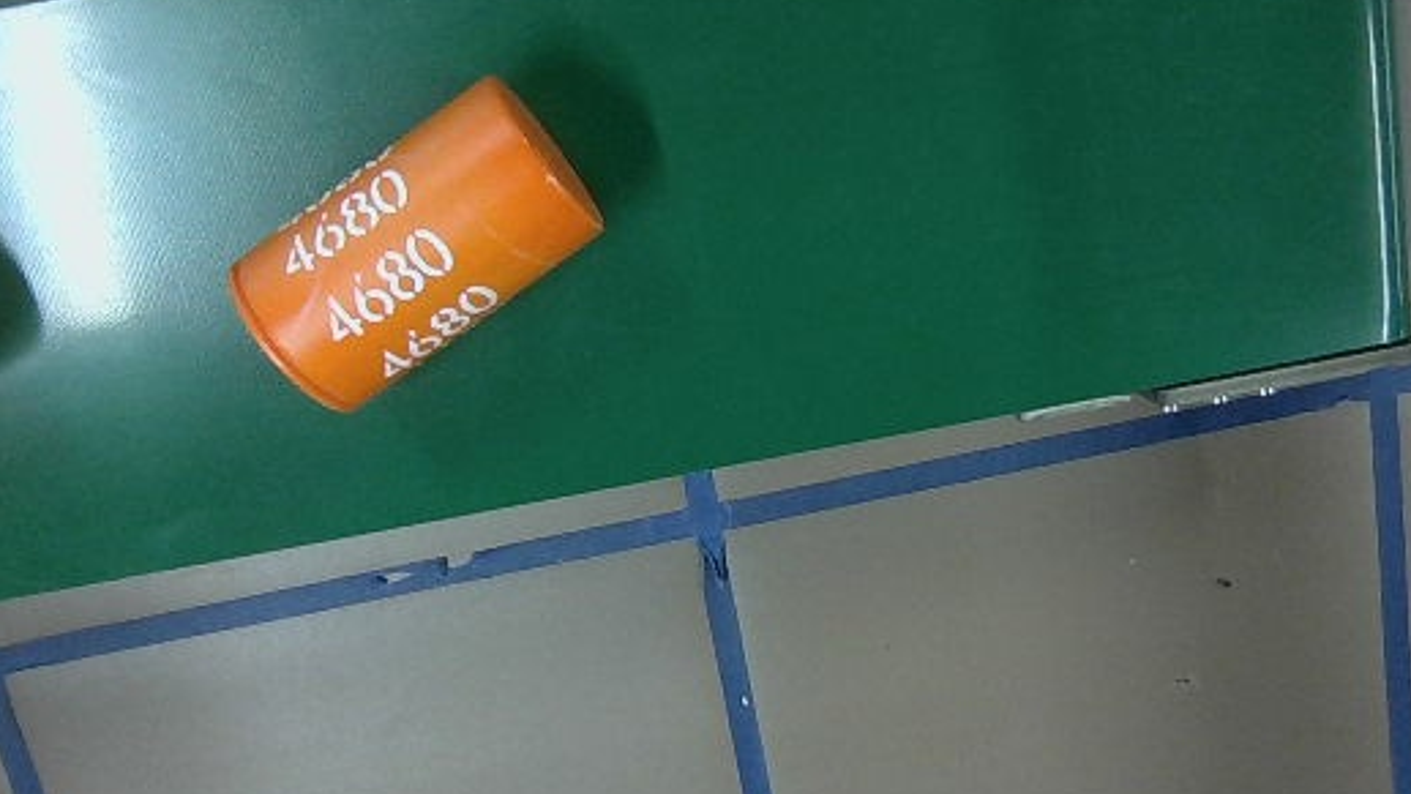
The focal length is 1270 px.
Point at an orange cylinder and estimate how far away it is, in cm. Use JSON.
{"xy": [473, 206], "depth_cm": 30.3}
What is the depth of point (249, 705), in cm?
42.7
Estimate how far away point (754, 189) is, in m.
0.335
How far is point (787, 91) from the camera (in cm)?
33.0
